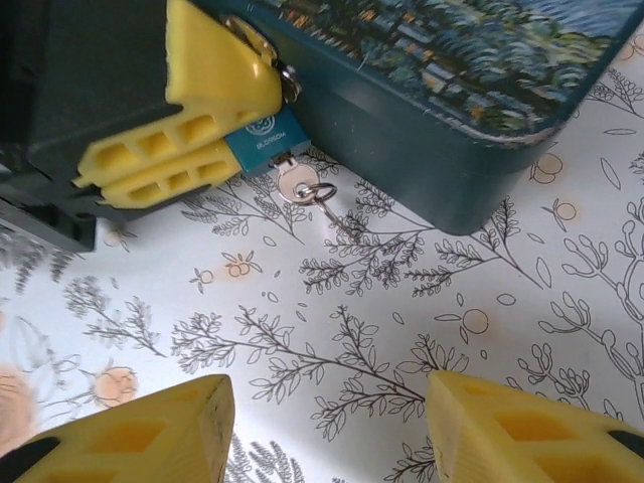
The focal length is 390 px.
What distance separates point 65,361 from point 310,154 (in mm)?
138

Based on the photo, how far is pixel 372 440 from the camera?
0.14m

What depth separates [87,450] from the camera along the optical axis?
61mm

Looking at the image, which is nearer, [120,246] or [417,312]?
[417,312]

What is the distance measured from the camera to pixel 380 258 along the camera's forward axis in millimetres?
156

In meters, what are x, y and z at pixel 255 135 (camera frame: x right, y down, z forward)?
(-0.022, -0.034, 0.125)

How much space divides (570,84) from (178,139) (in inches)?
3.92

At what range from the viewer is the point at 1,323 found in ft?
0.58

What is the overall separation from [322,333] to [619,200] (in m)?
0.12

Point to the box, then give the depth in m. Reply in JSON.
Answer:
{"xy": [434, 151], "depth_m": 0.102}

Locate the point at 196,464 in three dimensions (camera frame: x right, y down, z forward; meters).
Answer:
(-0.023, 0.040, 0.070)

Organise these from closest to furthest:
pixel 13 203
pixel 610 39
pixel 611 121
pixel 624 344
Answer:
pixel 610 39 → pixel 13 203 → pixel 624 344 → pixel 611 121

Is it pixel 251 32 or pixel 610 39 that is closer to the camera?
pixel 610 39

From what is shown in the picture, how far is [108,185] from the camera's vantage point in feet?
0.40

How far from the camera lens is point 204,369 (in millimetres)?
155

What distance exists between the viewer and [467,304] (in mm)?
145

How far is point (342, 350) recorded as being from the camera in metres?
0.15

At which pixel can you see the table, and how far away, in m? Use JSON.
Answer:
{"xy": [302, 303], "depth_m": 0.156}

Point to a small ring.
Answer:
[322,193]

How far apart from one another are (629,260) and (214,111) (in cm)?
15.0
